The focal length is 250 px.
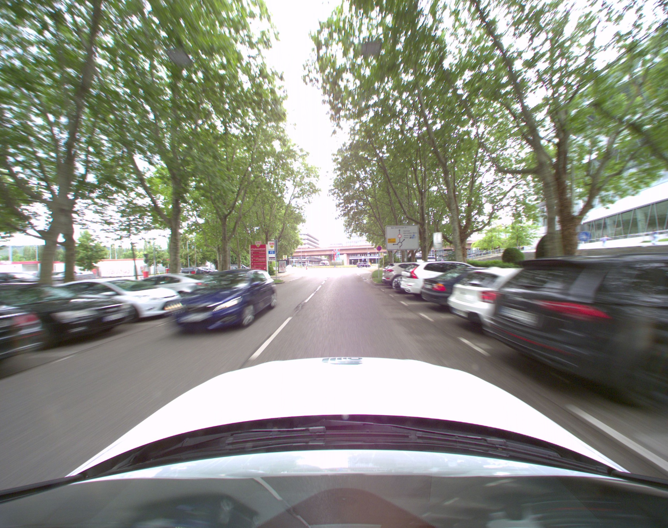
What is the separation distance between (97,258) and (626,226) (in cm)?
12407

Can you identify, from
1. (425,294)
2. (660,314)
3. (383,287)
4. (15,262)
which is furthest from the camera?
(15,262)

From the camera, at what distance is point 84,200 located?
31.6 ft

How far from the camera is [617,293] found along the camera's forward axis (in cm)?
274

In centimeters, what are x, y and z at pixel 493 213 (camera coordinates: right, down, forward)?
(1747, -550, 2821)

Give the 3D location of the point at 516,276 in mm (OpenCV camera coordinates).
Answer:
(2632, 209, 3692)

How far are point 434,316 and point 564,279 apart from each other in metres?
4.38

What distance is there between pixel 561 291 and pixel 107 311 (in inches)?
344

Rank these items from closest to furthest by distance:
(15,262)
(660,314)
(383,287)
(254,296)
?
(660,314), (254,296), (383,287), (15,262)

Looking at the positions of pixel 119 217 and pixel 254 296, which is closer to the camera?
pixel 254 296

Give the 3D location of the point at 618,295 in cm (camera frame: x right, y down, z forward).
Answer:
(303, 35, 270)

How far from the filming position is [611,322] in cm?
266

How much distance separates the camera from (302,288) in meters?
16.7

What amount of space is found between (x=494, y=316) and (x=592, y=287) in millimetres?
1330

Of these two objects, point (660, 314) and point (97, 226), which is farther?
point (97, 226)

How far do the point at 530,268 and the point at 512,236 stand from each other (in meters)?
63.5

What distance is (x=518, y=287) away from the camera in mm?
3501

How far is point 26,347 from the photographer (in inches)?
159

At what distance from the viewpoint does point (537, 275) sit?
341cm

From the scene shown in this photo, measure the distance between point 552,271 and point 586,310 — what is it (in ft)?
2.10

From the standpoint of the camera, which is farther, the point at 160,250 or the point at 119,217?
the point at 160,250

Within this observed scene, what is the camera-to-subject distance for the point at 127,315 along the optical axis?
6.46 m

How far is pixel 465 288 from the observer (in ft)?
18.6
